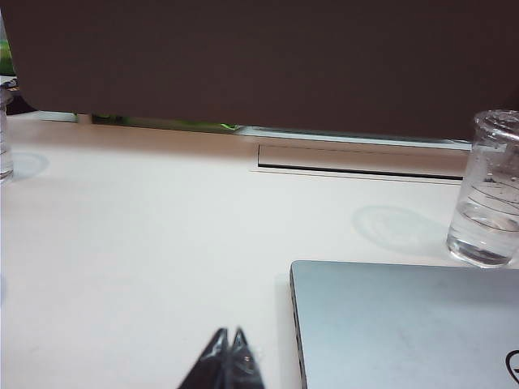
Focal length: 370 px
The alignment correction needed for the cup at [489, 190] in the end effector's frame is 21.6 cm to the right and 8.4 cm down.
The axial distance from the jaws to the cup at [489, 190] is 24.3 cm.
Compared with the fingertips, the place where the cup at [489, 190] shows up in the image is higher.
